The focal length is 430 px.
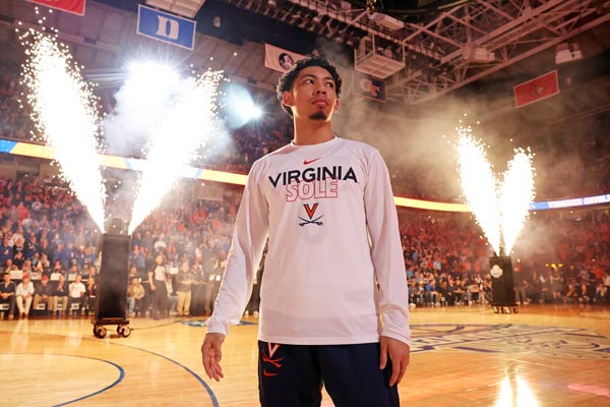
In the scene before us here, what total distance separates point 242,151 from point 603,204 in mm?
17040

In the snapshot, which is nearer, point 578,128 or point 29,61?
point 29,61

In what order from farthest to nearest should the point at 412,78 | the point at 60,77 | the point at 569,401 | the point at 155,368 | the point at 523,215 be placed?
the point at 523,215
the point at 412,78
the point at 60,77
the point at 155,368
the point at 569,401

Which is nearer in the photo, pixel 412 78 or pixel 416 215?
pixel 412 78

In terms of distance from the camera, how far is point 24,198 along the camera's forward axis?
13.5 metres

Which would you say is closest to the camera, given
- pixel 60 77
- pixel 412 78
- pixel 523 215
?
pixel 60 77

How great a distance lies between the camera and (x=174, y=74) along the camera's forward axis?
14453mm

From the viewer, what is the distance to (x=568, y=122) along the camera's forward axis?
22.4 metres

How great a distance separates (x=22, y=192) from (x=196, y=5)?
8481mm

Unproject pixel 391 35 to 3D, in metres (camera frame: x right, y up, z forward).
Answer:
(2.93, 5.67, 14.52)

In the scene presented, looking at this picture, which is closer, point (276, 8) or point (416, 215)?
point (276, 8)

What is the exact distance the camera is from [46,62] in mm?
13539

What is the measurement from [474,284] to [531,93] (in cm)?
753

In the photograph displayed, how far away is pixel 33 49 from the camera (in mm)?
17281

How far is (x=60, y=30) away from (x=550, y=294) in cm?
2084

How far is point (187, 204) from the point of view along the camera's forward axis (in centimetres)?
1748

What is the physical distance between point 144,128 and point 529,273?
16.8m

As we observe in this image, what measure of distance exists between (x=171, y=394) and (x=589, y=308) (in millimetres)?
14485

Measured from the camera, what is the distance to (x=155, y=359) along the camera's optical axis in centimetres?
531

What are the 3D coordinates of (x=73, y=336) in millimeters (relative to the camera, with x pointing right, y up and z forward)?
(-3929, -2254, 7324)

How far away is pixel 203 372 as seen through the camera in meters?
4.61

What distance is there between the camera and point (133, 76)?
1645 centimetres

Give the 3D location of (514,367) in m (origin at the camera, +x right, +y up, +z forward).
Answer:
(2.28, -1.78, 4.68)
